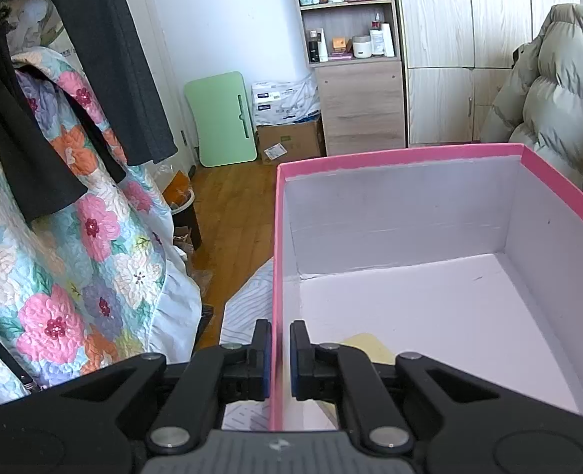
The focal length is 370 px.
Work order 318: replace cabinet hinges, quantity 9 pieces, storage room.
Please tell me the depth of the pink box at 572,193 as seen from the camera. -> about 8 inches
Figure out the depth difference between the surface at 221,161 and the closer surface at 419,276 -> about 83 inches
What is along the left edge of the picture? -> It is a fabric with a colorful floral print, with dark cloth hanging over it.
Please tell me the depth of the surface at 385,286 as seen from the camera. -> about 12 inches
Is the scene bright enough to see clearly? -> Yes, the scene is well lit and easy to make out.
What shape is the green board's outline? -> It is roughly rectangular with rounded corners.
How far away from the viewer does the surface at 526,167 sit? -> about 10 inches
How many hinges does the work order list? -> The work order lists 9 pieces.
